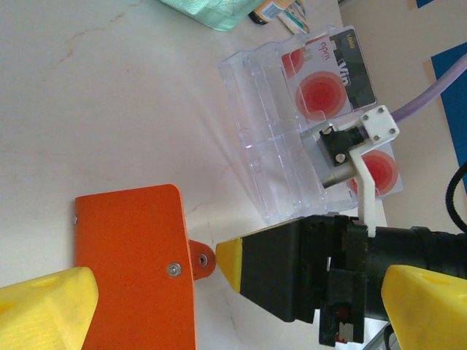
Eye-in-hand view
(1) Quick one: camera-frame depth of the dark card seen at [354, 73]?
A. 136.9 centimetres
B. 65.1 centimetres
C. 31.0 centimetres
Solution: C.
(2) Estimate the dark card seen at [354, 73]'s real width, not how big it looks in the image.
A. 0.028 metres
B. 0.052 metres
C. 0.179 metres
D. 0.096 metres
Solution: A.
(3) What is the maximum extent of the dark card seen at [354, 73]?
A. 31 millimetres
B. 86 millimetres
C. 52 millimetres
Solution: B.
